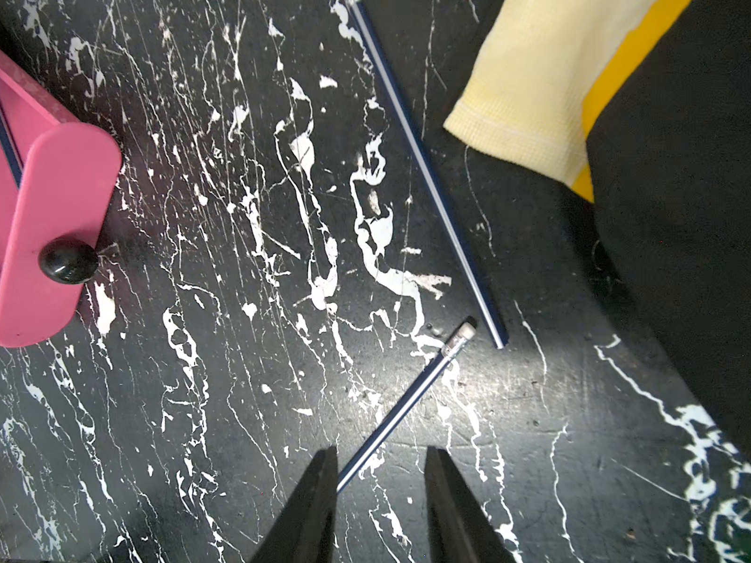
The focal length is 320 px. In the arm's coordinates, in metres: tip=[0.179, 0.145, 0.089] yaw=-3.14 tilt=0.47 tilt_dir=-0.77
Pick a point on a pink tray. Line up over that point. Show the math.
Pink tray: at (87, 165)
Where the gripper would land: (433, 369)
Gap right in the image ≈ -0.229 m
Gap up in the image ≈ 0.104 m
Image right, in the arm's axes = (cos(yaw), sin(yaw)) = (cos(-3.14), sin(-3.14)) = (-1.000, -0.002)
Image up, in the arm's axes = (-sin(yaw), cos(yaw)) = (0.002, -1.000)
Move = gap right · image right + gap up · image up = -0.229 · (-1.000, -0.002) + 0.104 · (0.002, -1.000) = (0.229, -0.104) m
New position = tip + move = (0.179, 0.145) + (0.229, -0.104) = (0.408, 0.041) m
Length of the move = √(0.229² + (-0.104)²) = 0.252 m
Lined up to begin with (within 0.02 m)? 0.252 ≥ 0.02, so no
